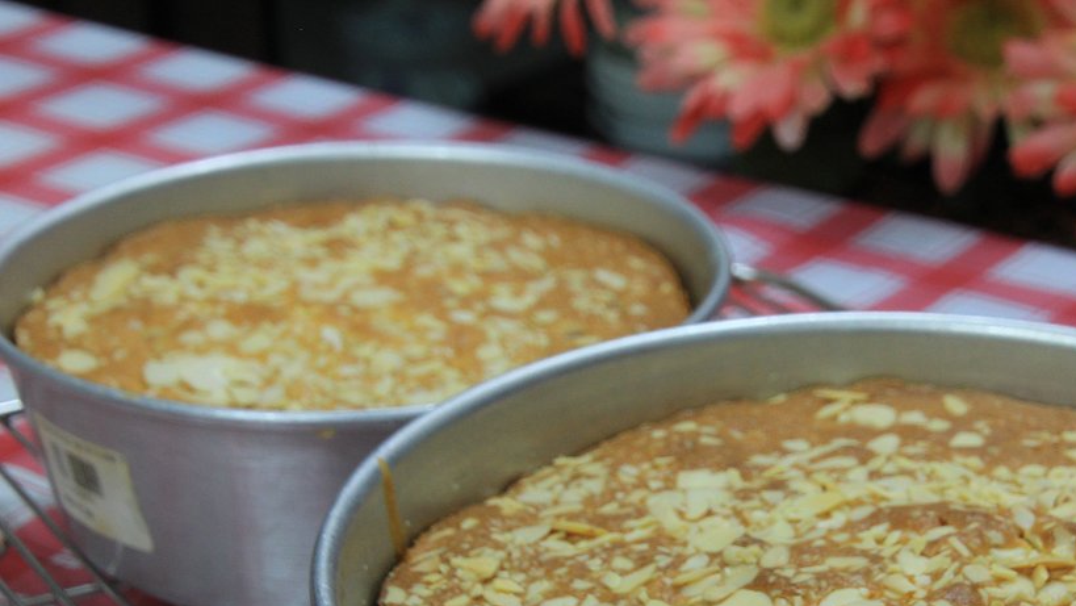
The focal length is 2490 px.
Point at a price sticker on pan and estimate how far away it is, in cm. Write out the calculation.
Location: (93, 485)
Endpoints: (33, 413), (149, 552)
Apparent span = √((149 - 33)² + (552 - 413)²) = 181 px
True span ≈ 4.3 cm
Distance from the camera = focal length × true span / apparent span = 2490 × 4.3 / 181 = 59.2 cm
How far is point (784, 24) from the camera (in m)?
0.773
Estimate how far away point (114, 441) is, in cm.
58.1
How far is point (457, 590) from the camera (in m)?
0.556
